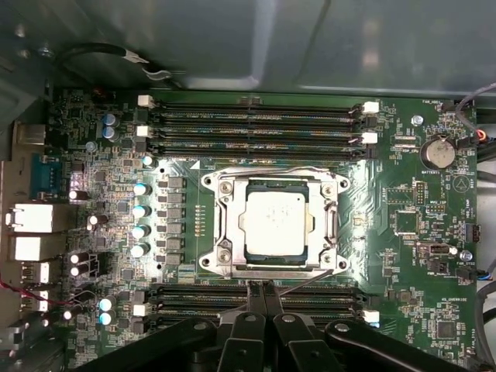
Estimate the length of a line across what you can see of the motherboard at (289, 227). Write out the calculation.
True size ~ 28.4 cm
Endpoints: (65, 228), (477, 227)
Size in the image = sqrt((477 - 65)**2 + (228 - 227)**2) = 412 px
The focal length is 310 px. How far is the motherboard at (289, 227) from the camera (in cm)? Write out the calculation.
Distance from the camera = focal length * true size / size in the image = 310 * 28.4 / 412 = 21.4 cm
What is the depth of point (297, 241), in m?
0.208
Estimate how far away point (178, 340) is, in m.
0.094
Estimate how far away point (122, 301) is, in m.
0.213
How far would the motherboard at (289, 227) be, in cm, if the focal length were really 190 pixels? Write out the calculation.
Distance from the camera = focal length * true size / size in the image = 190 * 28.4 / 412 = 13.1 cm
